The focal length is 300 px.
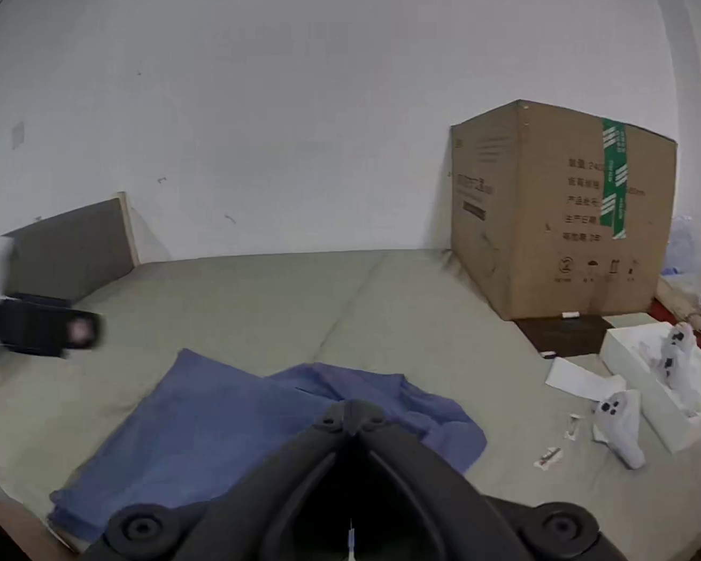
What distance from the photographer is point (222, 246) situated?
1289 mm

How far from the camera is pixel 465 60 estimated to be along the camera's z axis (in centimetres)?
93.1

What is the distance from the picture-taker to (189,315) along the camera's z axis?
2.500ft

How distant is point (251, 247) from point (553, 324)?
1.164 m

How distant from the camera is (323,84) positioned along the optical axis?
1.014 meters

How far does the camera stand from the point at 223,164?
45.26 inches

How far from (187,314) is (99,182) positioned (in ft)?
3.732

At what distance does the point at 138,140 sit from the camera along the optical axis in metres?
1.107

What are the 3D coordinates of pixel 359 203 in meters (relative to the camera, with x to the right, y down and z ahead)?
(0.037, -0.308, 1.188)

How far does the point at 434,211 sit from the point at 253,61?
0.970 m

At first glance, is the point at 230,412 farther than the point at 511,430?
Yes

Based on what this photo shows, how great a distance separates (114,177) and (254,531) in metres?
1.728

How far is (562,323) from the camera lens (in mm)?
616

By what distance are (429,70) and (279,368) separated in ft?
3.753

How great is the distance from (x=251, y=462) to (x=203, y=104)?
130.6 cm

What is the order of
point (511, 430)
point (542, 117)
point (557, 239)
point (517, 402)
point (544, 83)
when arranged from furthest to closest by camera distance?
point (544, 83) → point (557, 239) → point (542, 117) → point (517, 402) → point (511, 430)

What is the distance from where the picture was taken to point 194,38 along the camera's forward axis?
3.040 feet

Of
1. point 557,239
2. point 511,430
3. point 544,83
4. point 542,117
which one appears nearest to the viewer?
point 511,430

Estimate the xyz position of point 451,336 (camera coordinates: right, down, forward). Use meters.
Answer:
(0.213, 0.119, 0.615)

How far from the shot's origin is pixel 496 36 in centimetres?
86.8

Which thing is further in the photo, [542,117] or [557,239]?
[557,239]

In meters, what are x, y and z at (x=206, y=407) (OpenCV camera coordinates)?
(-0.238, 0.210, 0.438)

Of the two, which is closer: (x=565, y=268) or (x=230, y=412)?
(x=230, y=412)
